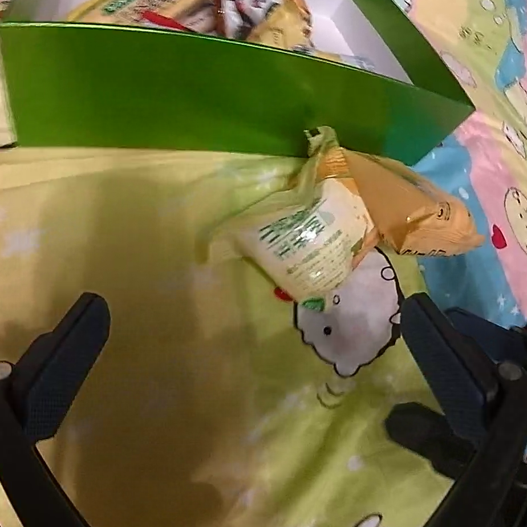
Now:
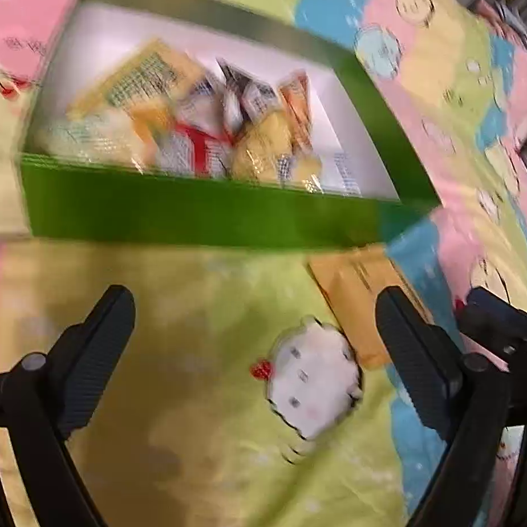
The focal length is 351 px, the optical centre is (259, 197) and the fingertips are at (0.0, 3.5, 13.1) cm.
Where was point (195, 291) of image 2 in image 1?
[202, 191]
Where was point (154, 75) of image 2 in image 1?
out of view
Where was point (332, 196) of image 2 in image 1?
[354, 69]
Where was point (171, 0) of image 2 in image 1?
out of view
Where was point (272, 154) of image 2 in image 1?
[285, 43]
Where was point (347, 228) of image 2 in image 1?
[372, 135]
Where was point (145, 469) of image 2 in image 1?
[150, 413]
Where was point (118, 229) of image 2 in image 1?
[114, 122]
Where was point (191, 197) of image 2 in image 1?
[195, 62]
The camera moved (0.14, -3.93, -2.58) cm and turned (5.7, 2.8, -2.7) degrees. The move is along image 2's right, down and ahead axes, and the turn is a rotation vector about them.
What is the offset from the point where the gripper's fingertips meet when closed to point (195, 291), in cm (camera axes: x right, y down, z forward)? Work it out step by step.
Same point in image 1: (202, 191)
Lens distortion: small
Corrected for the turn = (202, 191) rotated by (-5.7, -2.8, 2.7) degrees = (184, 223)
Parallax in y = 223 − 291 = -68 px
Pixels from centre = 223 − 197 = 26 px
Depth = (focal length × move down − pixels from centre × move ahead) / parallax = (351 × (-3.93) − 26 × (-2.58)) / (-68) = (-1379.43 − (-67.08)) / (-68) = -1312.35 / (-68) = 19.3 cm
Right of the camera ≈ -3.7 cm
Down from the camera ≈ 5.4 cm
From the fingertips = (right, down, depth) − fingertips = (-3.7, 5.4, 19.3) − (0.0, 3.5, 13.1) = (-3.7, 1.9, 6.2) cm
Between the fingers? no
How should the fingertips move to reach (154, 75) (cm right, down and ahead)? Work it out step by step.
Same point in image 1: out of view, so can't triangulate
Depth by eye ≈ 23.4 cm
Right of the camera ≈ -7.6 cm
Down from the camera ≈ -8.8 cm
From the fingertips = (right, down, depth) − fingertips = (-7.6, -8.8, 23.4) − (0.0, 3.5, 13.1) = (-7.6, -12.3, 10.3) cm
Between the fingers? no
